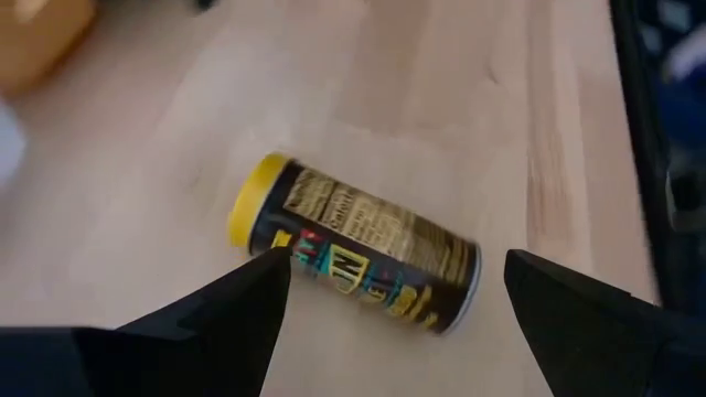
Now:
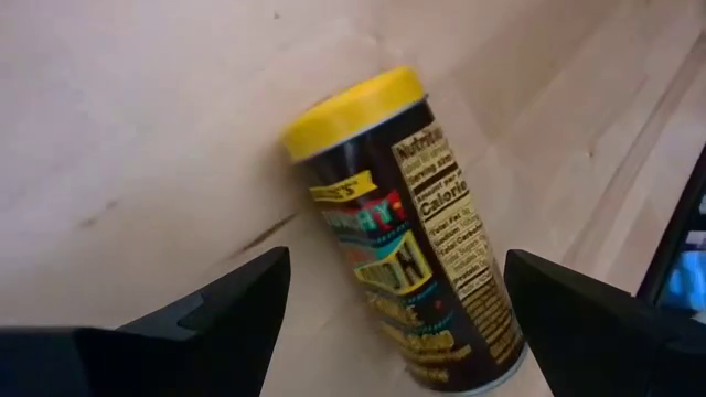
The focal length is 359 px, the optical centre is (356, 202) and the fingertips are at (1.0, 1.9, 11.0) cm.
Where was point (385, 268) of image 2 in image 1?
[336, 276]
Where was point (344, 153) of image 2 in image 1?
[259, 230]
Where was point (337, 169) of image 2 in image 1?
[263, 240]
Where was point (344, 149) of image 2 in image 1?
[257, 228]
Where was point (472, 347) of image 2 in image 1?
[431, 285]
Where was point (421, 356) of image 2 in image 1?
[410, 315]
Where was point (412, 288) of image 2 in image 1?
[359, 276]
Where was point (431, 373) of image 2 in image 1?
[426, 321]
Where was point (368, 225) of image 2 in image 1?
[304, 258]
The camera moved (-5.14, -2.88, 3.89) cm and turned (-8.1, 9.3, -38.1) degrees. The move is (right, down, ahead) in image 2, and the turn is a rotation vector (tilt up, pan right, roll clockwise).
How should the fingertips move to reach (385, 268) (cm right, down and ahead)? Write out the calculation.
In image 1: (336, 276)
Lens distortion: small
With the camera's turn undone = (336, 276) rotated by (8.1, -9.3, 38.1) degrees = (255, 182)
Shift in x = 255 - 385 = -130 px
Pixels from centre = 255 - 356 = -101 px
Depth = (focal length · move right - pixels from centre · move ahead) / shift = (359 · (-5.14) - (-101) · 3.89) / (-130) = (-1845.26 - (-392.89)) / (-130) = -1452.37 / (-130) = 11.2 cm
Right of the camera = (x - centre x) · depth / focal length = (385 - 356) · 11.2 / 359 = 0.9 cm
Down from the camera = (y - centre y) · depth / focal length = (268 - 202) · 11.2 / 359 = 2.1 cm
Offset = (right, down, depth) - fingertips = (0.9, 2.1, 11.2) - (1.0, 1.9, 11.0) = (-0.1, 0.2, 0.2) cm
Would closing now pinch that exact spot? yes
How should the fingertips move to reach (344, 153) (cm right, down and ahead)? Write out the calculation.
In image 1: (259, 230)
Lens distortion: small
With the camera's turn undone = (259, 230) rotated by (8.1, -9.3, 38.1) degrees = (216, 93)
Shift in x = 216 - 344 = -128 px
Pixels from centre = 216 - 356 = -140 px
Depth = (focal length · move right - pixels from centre · move ahead) / shift = (359 · (-5.14) - (-140) · 3.89) / (-128) = (-1845.26 - (-544.6)) / (-128) = -1300.66 / (-128) = 10.2 cm
Right of the camera = (x - centre x) · depth / focal length = (344 - 356) · 10.2 / 359 = -0.3 cm
Down from the camera = (y - centre y) · depth / focal length = (153 - 202) · 10.2 / 359 = -1.4 cm
Offset = (right, down, depth) - fingertips = (-0.3, -1.4, 10.2) - (1.0, 1.9, 11.0) = (-1.3, -3.3, -0.8) cm
Would closing now pinch that exact spot? no
